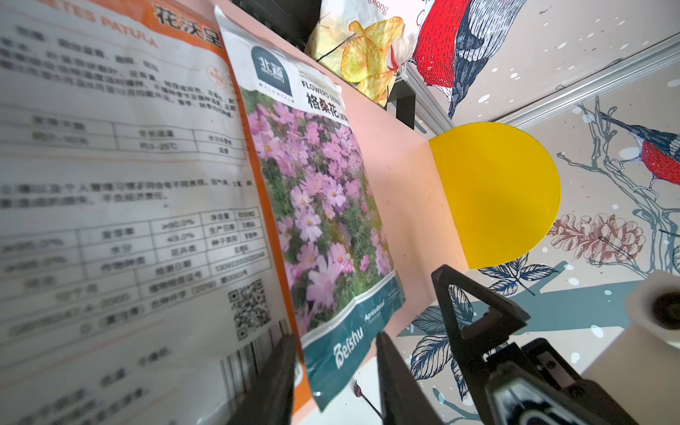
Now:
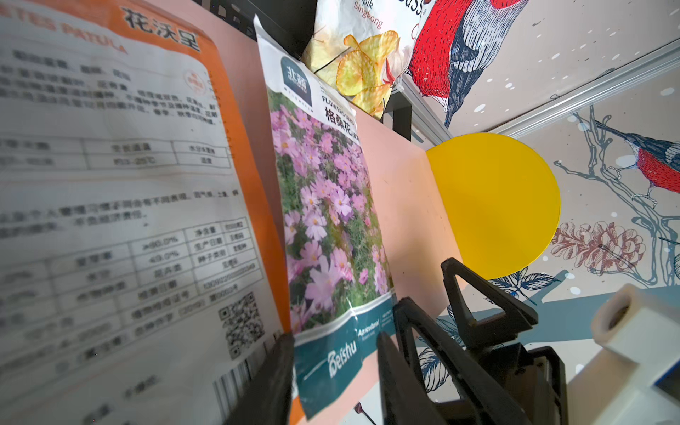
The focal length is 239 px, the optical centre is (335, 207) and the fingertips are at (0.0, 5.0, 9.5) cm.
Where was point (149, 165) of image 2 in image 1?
[171, 150]
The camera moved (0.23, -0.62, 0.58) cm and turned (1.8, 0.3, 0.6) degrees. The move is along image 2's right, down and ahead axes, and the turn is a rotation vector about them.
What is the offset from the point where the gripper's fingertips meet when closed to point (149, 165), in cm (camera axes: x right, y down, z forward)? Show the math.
Same point in image 1: (171, 150)
Lens distortion: small
Corrected for the turn = (171, 150) rotated by (-1.8, -0.3, -0.6) degrees = (170, 159)
Parallax in x = 170 - 149 = 21 px
Pixels from centre = 170 - 335 = -165 px
Depth = (focal length · move right - pixels from centre · move ahead) / parallax = (239 · 0.23 - (-165) · 0.58) / 21 = (54.97 - (-95.7)) / 21 = 150.67 / 21 = 7.2 cm
Right of the camera = (x - centre x) · depth / focal length = (149 - 335) · 7.2 / 239 = -5.6 cm
Down from the camera = (y - centre y) · depth / focal length = (165 - 207) · 7.2 / 239 = -1.3 cm
Offset = (right, down, depth) - fingertips = (-5.6, -1.3, 7.2) - (0.0, 5.0, 9.5) = (-5.6, -6.3, -2.3) cm
Is that point where the fingertips would close? no
